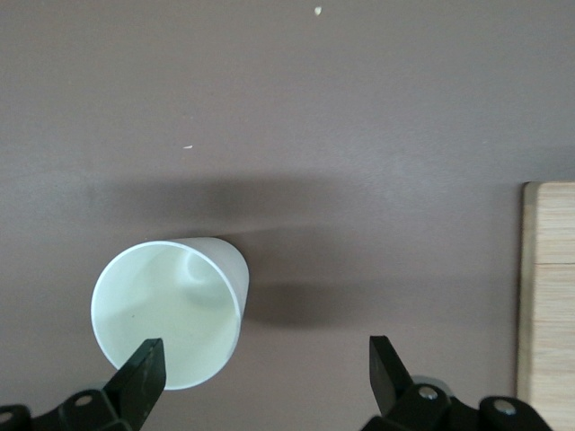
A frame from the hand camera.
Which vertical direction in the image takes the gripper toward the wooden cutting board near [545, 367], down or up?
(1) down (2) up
1
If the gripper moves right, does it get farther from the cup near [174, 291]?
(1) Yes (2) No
1
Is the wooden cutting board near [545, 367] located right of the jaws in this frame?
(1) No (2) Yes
2
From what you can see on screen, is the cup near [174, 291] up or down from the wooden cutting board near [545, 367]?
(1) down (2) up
2
